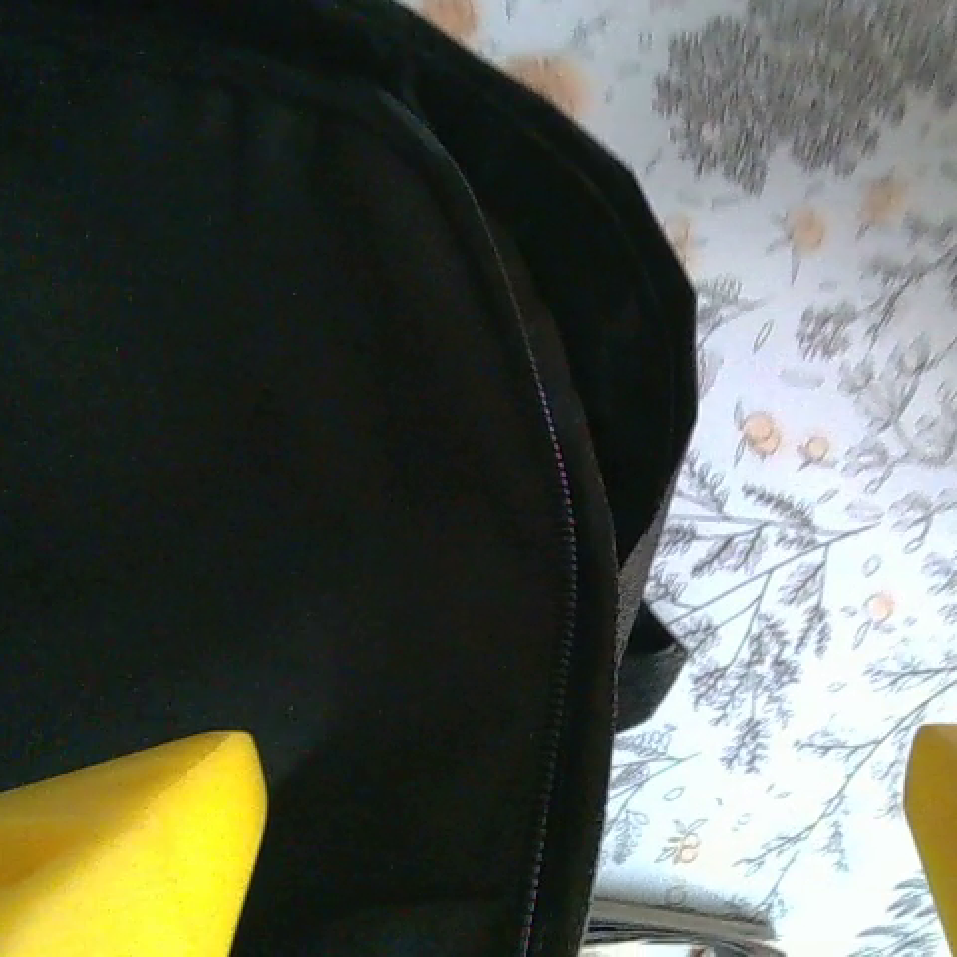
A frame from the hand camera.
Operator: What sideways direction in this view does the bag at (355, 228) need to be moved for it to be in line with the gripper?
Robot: right
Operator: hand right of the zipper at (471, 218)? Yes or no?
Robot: yes
